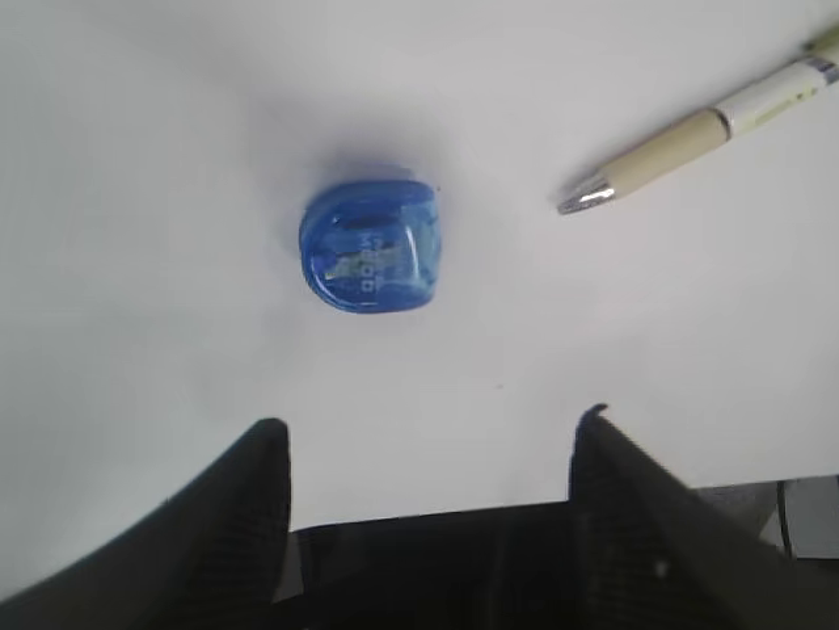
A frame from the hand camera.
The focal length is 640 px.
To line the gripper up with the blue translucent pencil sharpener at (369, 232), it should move 0.6 in left and 1.0 in up.
